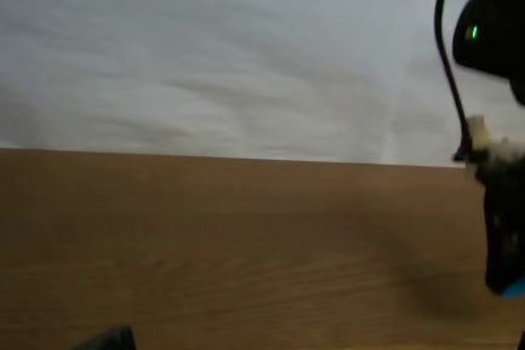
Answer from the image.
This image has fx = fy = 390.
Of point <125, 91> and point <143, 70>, point <143, 70> is higher.
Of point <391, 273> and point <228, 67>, point <228, 67> is higher.
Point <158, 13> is two hundred millimetres above the table.
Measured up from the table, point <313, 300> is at zero millimetres.
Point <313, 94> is one hundred ten millimetres above the table.
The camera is two hundred fifty-seven millimetres above the table.
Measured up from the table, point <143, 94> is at ninety-one millimetres.
